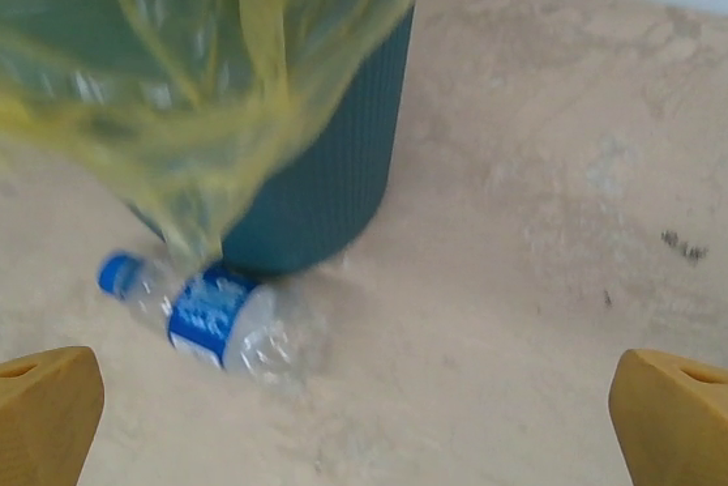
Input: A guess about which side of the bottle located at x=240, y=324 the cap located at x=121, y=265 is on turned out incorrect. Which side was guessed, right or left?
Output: right
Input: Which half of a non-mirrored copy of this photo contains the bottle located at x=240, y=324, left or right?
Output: left
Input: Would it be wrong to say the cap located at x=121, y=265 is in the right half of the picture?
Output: yes
